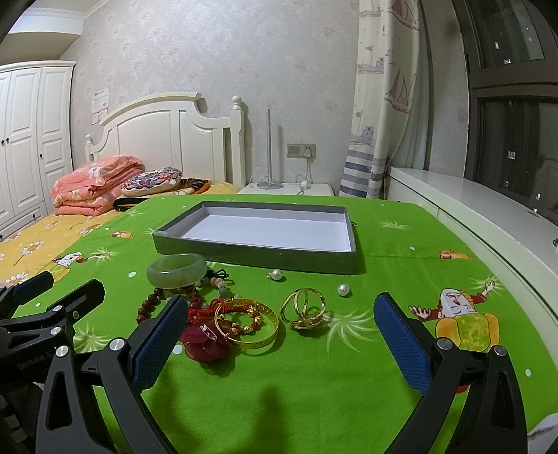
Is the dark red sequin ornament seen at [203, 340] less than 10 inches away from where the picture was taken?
Yes
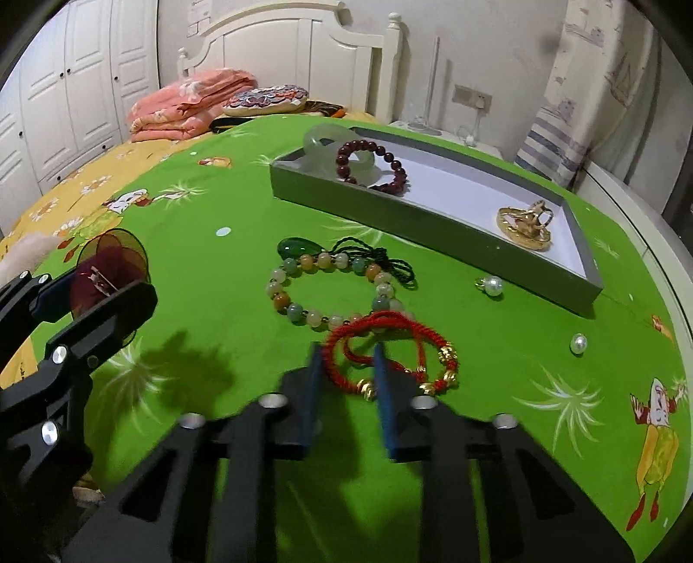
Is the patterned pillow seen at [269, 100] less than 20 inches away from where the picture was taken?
No
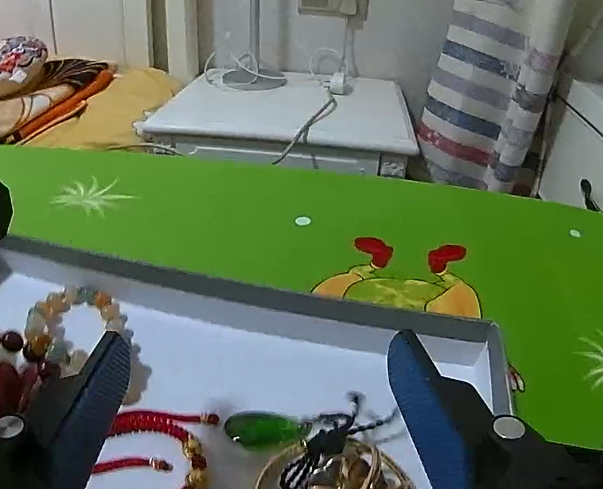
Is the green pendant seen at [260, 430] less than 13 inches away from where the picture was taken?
Yes
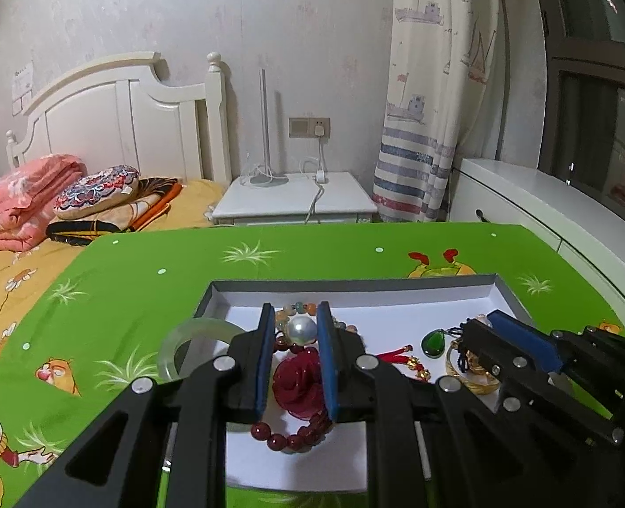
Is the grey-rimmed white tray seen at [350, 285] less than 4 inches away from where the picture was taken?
No
